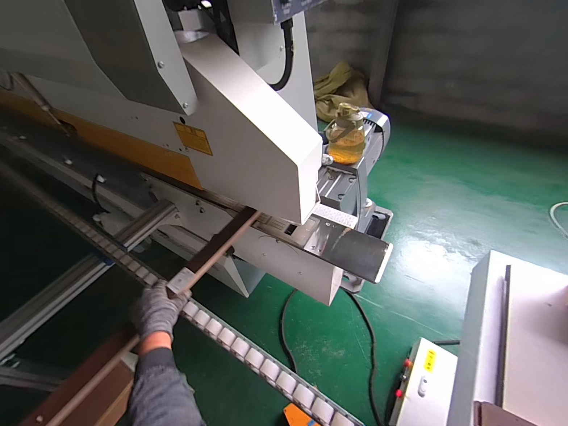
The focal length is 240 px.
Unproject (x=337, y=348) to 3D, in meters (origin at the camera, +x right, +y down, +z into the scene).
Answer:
(0.312, 0.784, 1.396)

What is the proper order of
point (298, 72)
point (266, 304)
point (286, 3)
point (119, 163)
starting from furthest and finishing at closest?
point (266, 304), point (119, 163), point (298, 72), point (286, 3)

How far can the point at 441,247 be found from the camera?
6.265 feet

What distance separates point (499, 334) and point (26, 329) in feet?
4.630

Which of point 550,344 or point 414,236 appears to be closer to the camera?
point 550,344

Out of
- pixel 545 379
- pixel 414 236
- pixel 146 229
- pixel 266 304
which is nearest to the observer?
pixel 545 379

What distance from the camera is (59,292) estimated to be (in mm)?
815

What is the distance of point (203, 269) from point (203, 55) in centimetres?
49.4

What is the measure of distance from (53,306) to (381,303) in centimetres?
161.2

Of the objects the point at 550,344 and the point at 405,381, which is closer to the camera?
the point at 550,344

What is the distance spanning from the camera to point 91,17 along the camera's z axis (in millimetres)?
459

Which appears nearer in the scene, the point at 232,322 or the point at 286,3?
the point at 286,3

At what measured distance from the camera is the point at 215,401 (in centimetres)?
124.1

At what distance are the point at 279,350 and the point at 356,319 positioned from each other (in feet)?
1.652

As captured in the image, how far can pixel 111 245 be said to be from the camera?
28.60 inches

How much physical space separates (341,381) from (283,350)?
1.107ft

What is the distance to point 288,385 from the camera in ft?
1.510

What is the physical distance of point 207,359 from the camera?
1.439m

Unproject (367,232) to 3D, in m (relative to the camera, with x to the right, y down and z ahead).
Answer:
(0.417, 0.095, 1.204)

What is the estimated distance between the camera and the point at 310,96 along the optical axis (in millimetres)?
1265

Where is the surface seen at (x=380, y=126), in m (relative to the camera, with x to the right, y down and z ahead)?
(0.485, -0.433, 1.206)

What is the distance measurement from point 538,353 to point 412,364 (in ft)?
2.379

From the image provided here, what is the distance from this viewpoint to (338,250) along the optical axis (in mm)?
644
